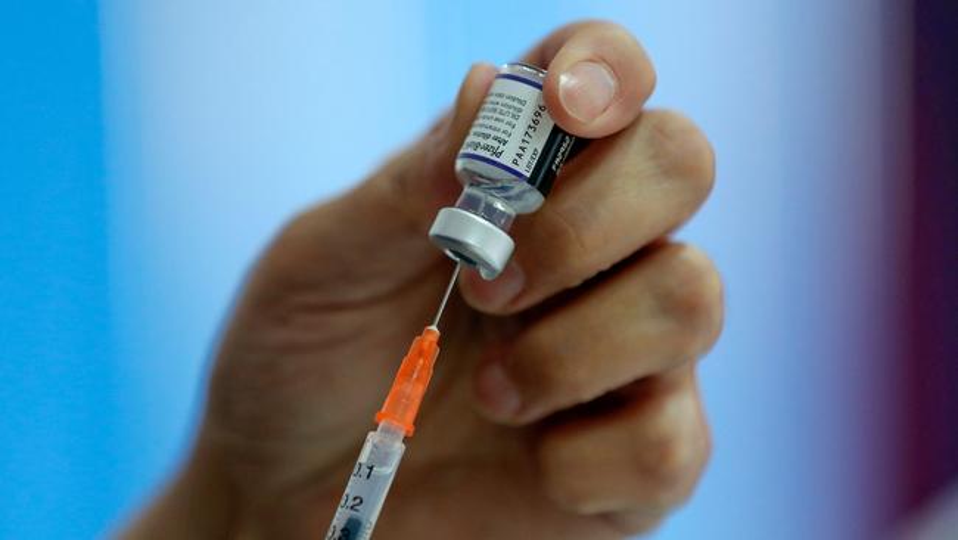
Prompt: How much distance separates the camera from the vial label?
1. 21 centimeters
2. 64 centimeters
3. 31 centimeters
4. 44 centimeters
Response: 1. 21 centimeters

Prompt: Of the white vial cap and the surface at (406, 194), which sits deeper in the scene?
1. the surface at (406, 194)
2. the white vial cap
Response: 1. the surface at (406, 194)

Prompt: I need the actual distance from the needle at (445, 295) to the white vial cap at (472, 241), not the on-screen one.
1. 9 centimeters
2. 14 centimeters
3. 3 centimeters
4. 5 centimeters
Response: 3. 3 centimeters

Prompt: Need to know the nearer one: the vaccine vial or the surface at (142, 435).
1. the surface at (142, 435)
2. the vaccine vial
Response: 2. the vaccine vial

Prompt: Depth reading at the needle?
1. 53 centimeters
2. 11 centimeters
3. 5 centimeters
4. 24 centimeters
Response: 4. 24 centimeters

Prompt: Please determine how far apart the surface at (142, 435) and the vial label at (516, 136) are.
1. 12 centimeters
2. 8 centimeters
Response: 1. 12 centimeters

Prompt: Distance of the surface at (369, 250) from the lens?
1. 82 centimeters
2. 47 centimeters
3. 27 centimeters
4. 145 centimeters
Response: 3. 27 centimeters

